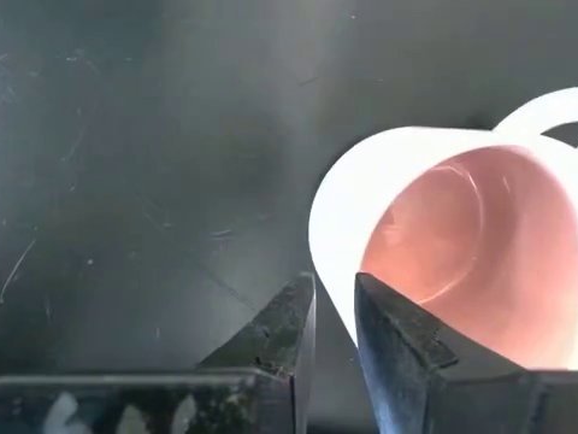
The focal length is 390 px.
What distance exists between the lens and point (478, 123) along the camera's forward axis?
0.200 meters

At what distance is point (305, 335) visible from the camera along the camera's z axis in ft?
0.232

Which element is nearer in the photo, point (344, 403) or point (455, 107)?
point (455, 107)

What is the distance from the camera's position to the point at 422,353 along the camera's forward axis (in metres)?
0.062

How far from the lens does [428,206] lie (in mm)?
189

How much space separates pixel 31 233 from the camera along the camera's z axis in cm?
19.4

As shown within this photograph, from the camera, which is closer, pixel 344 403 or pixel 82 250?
pixel 82 250

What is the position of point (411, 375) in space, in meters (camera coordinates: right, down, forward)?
(0.021, 0.027, 0.065)

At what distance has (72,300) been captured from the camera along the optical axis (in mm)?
204

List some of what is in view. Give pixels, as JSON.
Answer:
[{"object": "glossy pink-lined ceramic mug", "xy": [477, 241]}]

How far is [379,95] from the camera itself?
0.636 ft

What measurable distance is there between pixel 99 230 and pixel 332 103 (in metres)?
0.133

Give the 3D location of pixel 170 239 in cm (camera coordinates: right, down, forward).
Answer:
(-6.1, 1.2, 20.2)

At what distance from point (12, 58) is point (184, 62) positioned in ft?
0.247

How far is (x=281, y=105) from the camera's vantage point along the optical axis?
19.2cm

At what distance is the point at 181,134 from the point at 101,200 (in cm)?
5.1

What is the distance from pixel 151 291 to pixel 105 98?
98 mm
